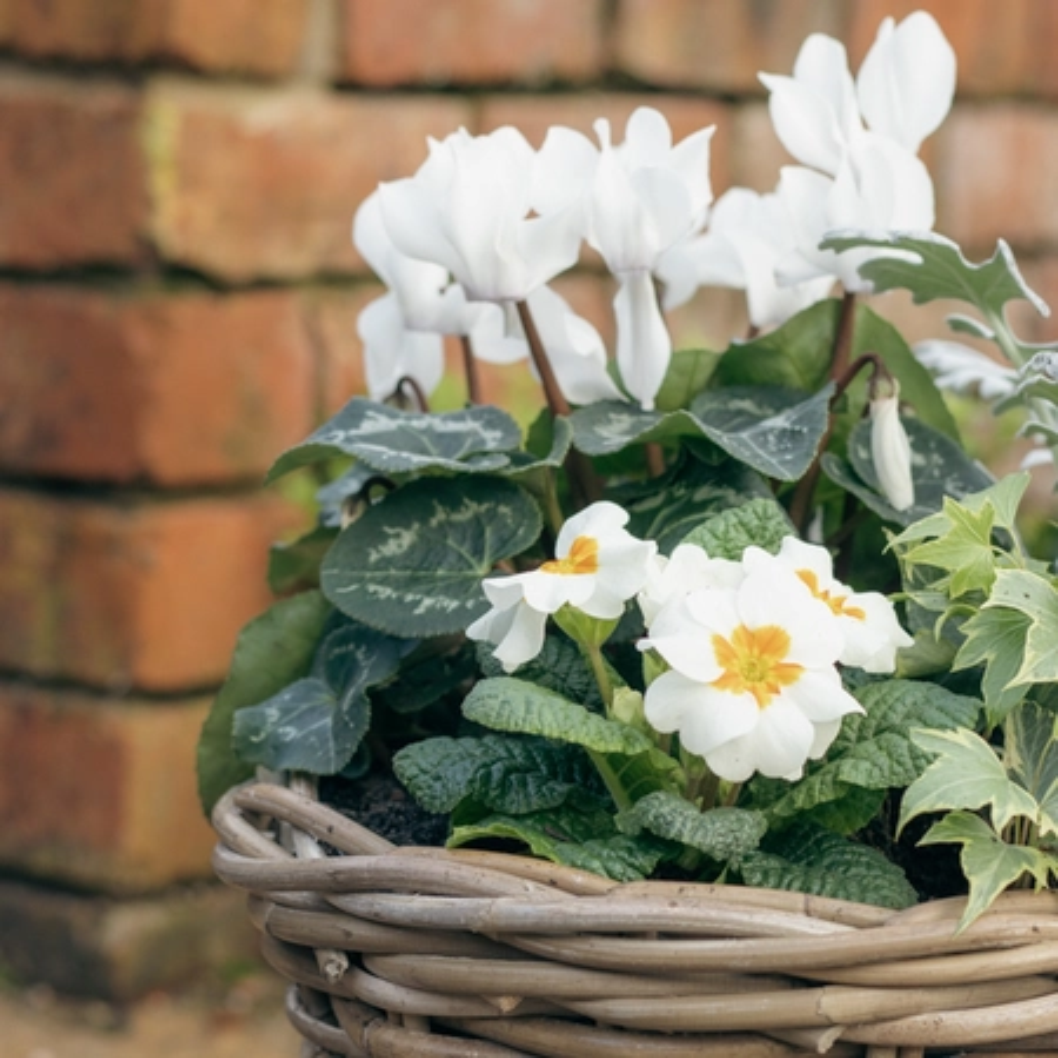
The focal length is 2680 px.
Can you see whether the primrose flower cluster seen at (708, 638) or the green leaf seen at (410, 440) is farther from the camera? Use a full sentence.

Comparing the green leaf seen at (410, 440) and the primrose flower cluster seen at (708, 638), the more distant object is the green leaf.

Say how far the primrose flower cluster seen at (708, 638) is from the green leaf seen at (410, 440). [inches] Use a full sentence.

distance from the primrose flower cluster seen at (708, 638) to the green leaf seen at (410, 440) is roughly 4.8 in

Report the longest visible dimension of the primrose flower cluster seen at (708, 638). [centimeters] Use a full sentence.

The longest side of the primrose flower cluster seen at (708, 638) is approximately 8.2 cm.

